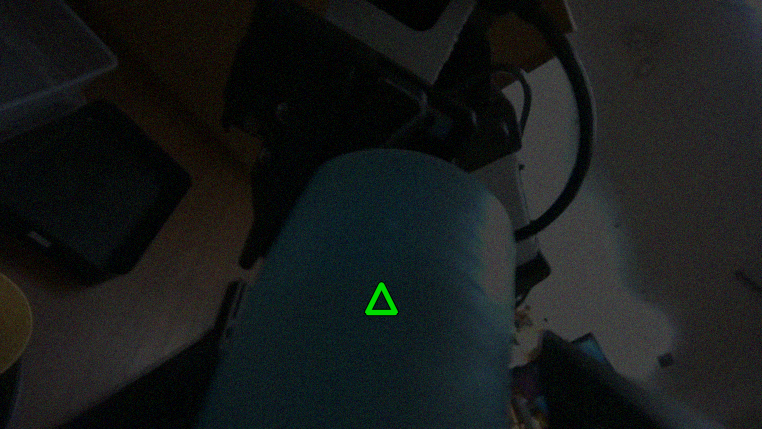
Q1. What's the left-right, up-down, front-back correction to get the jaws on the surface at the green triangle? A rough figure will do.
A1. 0.00 m to the right, 0.02 m up, 0.01 m back

